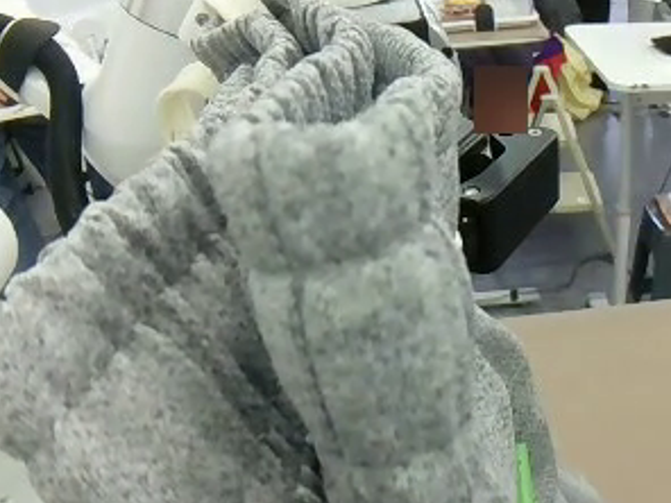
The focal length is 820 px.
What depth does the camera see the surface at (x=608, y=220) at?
290.9 cm, roughly.
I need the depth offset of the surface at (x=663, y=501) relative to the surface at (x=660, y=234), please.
Depth difference is -135.8 cm.
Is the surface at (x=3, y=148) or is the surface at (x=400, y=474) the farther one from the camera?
The farther one is the surface at (x=3, y=148).
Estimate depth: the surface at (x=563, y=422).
Approximately 71.7 cm.
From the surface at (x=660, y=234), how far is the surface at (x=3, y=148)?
I get 209.1 cm.
